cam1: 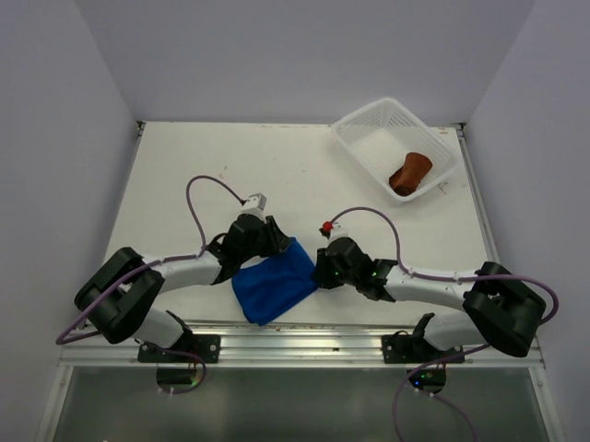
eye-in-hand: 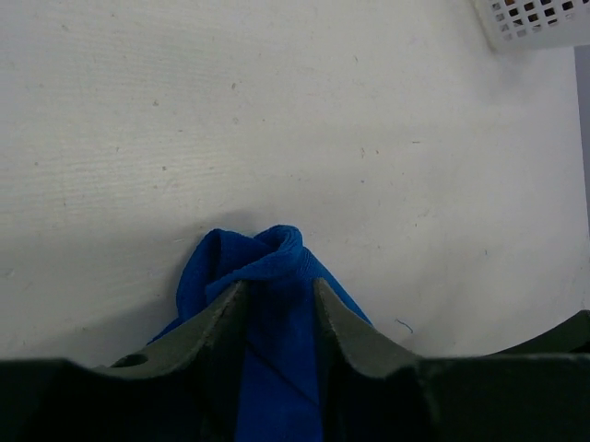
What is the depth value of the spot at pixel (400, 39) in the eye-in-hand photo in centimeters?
27.8 cm
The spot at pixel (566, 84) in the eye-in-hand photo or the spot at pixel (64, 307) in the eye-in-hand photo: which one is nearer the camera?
the spot at pixel (64, 307) in the eye-in-hand photo
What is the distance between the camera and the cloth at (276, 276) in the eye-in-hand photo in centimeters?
16.5 cm
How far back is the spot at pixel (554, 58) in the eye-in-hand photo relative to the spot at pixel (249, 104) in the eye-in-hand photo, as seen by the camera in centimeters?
26.5 cm
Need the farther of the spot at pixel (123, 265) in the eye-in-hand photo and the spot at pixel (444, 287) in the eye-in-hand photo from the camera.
the spot at pixel (444, 287) in the eye-in-hand photo
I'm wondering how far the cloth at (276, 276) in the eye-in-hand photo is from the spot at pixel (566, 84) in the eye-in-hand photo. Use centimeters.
54.1 cm
